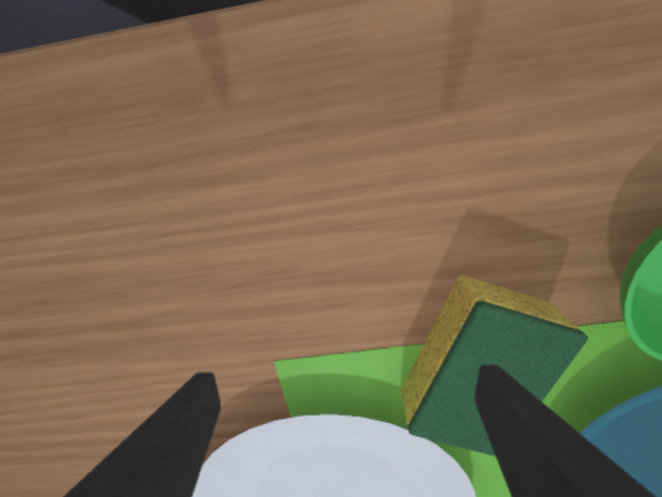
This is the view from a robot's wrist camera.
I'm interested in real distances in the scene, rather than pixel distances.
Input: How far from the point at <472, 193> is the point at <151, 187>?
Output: 17.5 cm
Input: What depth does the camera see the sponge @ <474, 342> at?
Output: 16.6 cm
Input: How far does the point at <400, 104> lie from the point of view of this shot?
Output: 16.5 cm
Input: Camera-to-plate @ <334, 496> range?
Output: 26.3 cm
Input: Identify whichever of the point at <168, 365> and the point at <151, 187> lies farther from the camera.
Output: the point at <168, 365>
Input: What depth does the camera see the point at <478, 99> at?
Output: 16.2 cm
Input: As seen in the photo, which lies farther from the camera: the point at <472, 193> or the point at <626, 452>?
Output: the point at <626, 452>
